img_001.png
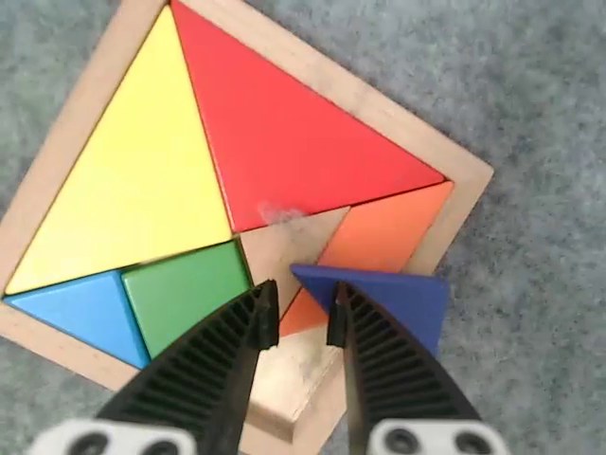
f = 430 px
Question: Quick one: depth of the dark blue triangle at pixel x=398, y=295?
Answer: 13 cm

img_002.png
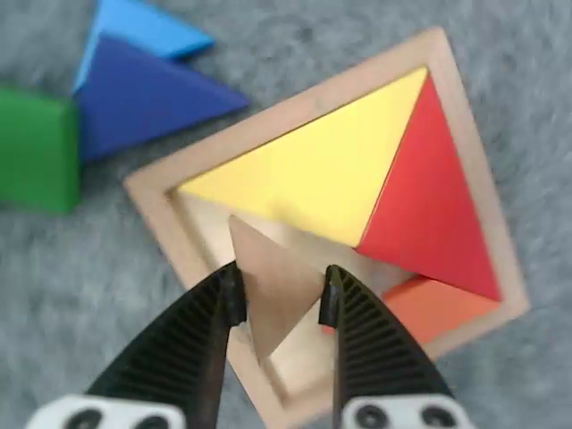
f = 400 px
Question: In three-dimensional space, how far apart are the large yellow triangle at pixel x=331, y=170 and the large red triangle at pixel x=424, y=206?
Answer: 4 cm

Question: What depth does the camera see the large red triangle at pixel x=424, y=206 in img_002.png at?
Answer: 16 cm

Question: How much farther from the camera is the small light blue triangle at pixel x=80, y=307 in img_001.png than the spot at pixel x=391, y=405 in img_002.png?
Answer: 5 cm

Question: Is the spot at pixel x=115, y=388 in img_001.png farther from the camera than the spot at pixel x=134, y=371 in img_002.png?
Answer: yes

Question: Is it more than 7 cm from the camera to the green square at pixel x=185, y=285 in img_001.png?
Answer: yes

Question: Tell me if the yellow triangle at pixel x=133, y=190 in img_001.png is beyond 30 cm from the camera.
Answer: no

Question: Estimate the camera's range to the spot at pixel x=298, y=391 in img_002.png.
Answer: 18 cm

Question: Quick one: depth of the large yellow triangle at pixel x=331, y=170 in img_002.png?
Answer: 15 cm

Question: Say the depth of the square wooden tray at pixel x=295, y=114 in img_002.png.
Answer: 14 cm

